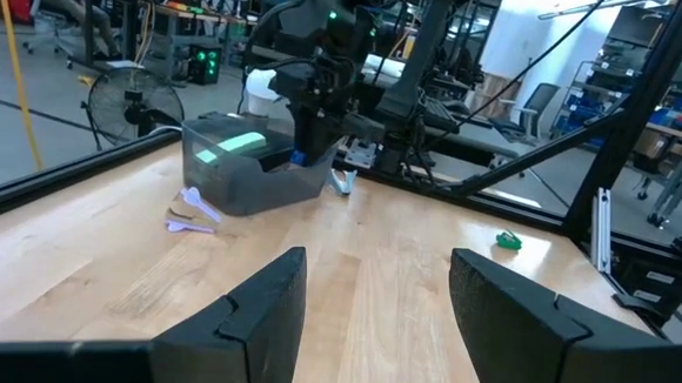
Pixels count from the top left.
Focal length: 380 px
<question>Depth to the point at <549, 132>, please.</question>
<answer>Roughly 192.7 in.</answer>
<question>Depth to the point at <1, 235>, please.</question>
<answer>Roughly 13.2 in.</answer>
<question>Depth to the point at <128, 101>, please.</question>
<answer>Roughly 95.9 in.</answer>
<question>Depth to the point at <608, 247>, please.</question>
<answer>Roughly 24.3 in.</answer>
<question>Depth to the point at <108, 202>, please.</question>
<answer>Roughly 16.8 in.</answer>
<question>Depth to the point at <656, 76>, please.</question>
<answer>Roughly 23.2 in.</answer>
